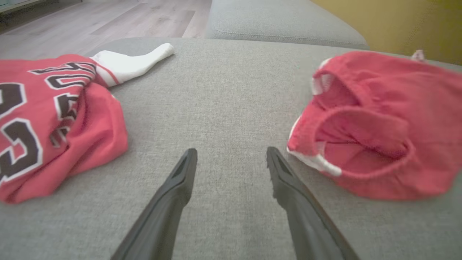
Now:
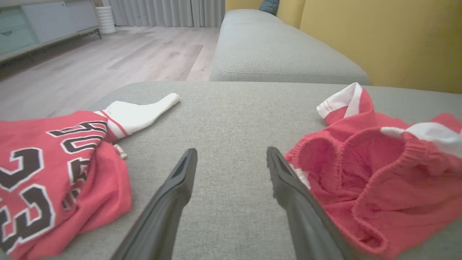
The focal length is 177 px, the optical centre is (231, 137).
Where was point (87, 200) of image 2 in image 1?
[78, 137]
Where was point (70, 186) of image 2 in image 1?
[58, 121]
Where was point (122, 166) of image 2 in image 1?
[116, 104]
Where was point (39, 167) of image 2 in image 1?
[21, 101]
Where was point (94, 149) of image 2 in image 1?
[82, 87]
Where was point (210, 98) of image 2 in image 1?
[207, 51]
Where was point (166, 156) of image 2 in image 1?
[163, 103]
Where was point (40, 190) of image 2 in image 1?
[24, 124]
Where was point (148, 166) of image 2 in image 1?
[143, 113]
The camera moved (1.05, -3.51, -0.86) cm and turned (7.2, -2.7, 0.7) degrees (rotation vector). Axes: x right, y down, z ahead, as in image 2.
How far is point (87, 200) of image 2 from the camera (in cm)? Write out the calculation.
Same point in image 1: (78, 137)
Lens distortion: small
Corrected for the turn = (78, 137) rotated by (-7.2, 2.7, -0.7) degrees = (91, 161)
Disparity in y = 161 − 200 = -39 px
Pixels from centre = 161 − 137 = 24 px
Depth = (focal length × move down − pixels from centre × move ahead) ÷ disparity = (177 × (-3.51) − 24 × (-0.86)) ÷ (-39) = (-621.27 − (-20.64)) ÷ (-39) = -600.63 ÷ (-39) = 15.4 cm
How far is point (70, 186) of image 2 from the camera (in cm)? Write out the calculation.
Same point in image 1: (58, 121)
Lens distortion: too large to triangulate
Estimated depth ≈ 14.3 cm
